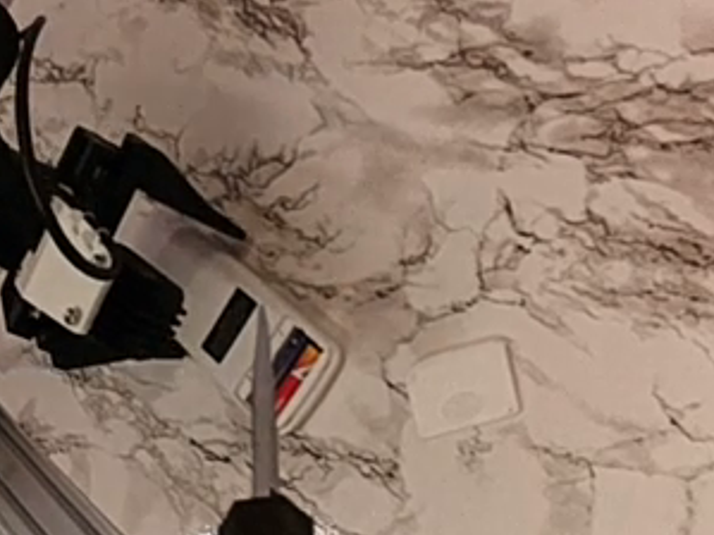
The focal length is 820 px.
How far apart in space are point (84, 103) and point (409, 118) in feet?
0.886

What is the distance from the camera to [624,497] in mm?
309

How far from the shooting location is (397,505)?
14.11 inches

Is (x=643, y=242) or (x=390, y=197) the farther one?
(x=390, y=197)

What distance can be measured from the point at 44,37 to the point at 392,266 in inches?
15.64

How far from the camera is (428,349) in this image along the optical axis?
14.65 inches

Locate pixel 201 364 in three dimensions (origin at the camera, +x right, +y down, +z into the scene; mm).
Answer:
(-83, 52, 437)

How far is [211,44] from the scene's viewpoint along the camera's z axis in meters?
0.504

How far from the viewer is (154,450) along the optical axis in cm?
44.0

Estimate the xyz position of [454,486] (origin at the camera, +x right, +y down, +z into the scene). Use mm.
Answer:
(44, 94, 348)

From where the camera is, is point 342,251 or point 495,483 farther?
point 342,251

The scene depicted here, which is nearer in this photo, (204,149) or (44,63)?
(204,149)

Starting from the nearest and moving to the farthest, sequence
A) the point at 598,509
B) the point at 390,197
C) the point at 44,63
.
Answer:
1. the point at 598,509
2. the point at 390,197
3. the point at 44,63

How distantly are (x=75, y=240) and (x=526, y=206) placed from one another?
199mm

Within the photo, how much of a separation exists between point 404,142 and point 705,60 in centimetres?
15.2

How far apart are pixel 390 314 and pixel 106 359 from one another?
13.3 cm

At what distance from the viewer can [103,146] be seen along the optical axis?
363 mm

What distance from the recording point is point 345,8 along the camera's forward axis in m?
0.453

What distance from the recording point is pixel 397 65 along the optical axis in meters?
0.424

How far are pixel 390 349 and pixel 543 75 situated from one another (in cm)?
14.7

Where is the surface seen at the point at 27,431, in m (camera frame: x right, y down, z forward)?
(-0.213, 0.108, 0.501)

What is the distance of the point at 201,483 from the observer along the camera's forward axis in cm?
41.7

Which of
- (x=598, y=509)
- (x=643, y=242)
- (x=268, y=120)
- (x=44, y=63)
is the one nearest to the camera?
(x=598, y=509)
